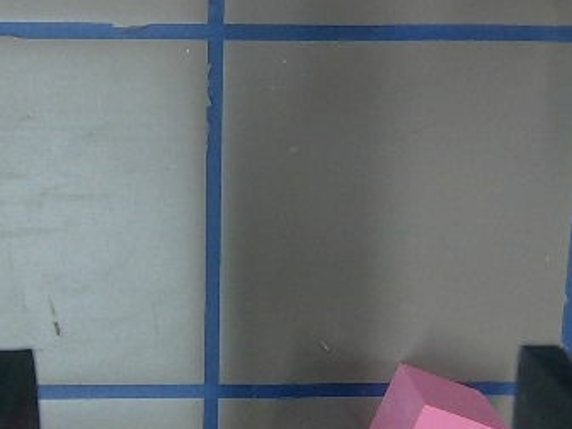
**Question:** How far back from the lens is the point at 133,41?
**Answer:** about 0.480 metres

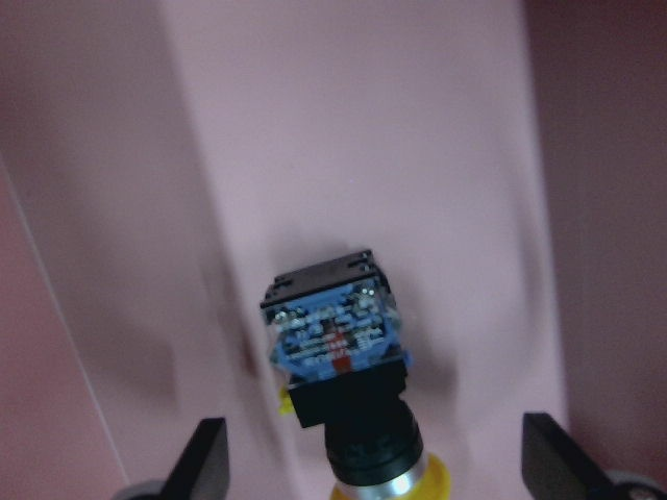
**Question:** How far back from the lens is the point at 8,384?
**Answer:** about 0.133 metres

